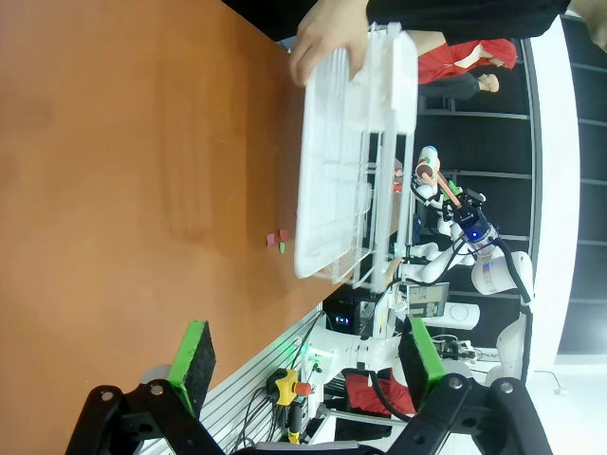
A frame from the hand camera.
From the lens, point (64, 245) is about 25.9 centimeters away.
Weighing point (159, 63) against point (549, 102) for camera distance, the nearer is point (159, 63).
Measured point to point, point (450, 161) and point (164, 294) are 379.9 centimeters apart.
